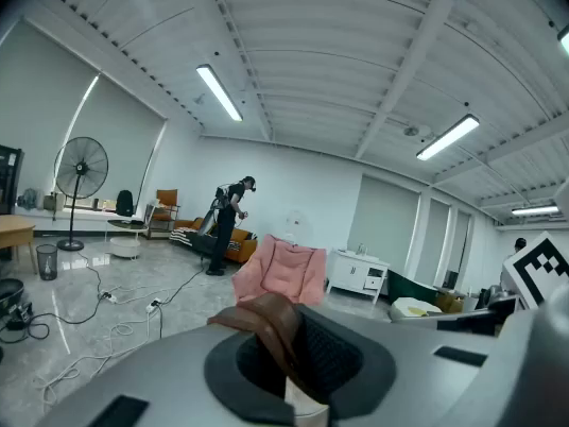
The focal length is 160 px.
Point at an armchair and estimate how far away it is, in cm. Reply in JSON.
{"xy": [285, 271], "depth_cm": 141.8}
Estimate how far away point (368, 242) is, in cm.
310.4
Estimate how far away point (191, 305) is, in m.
1.303
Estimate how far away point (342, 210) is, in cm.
310.6
